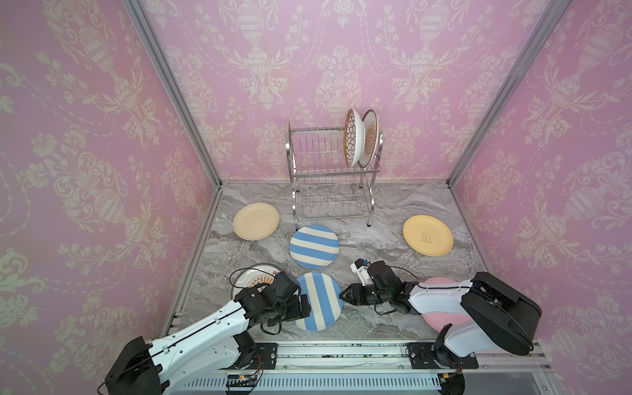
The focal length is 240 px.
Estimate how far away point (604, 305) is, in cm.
59.9
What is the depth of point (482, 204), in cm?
105.2
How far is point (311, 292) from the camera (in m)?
0.885
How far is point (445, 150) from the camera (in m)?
1.125
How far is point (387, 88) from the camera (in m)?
0.905
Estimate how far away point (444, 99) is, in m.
0.934
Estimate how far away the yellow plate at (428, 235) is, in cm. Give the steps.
Opposite edges: (403, 235), (454, 235)
Physical size ~ 20.6 cm
Size in the image = 454 - 403 = 51 px
Distance = focal length * physical size / size in the image = 240 * 20.6 / 51 = 96.9 cm
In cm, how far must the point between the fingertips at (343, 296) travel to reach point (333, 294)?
3.5
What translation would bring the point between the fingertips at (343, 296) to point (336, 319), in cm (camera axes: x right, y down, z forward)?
-2.6, 6.2, -4.2
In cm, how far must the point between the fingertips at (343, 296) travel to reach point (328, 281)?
8.3
